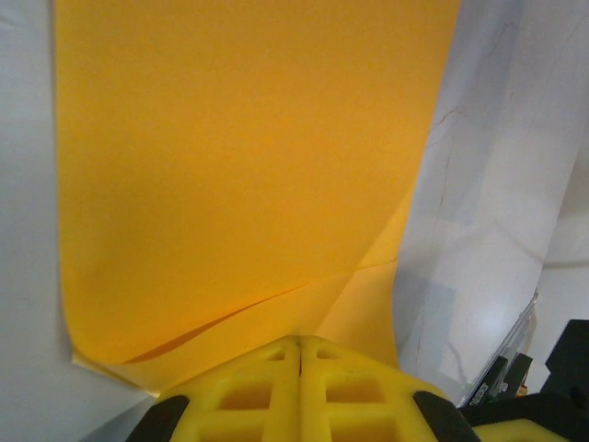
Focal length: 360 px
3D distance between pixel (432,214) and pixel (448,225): 0.9 in
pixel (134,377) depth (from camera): 2.4 in
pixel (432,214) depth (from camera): 5.6 in
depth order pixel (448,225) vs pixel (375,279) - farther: Pixel (448,225)
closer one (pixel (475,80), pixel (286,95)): Pixel (286,95)
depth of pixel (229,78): 2.4 in
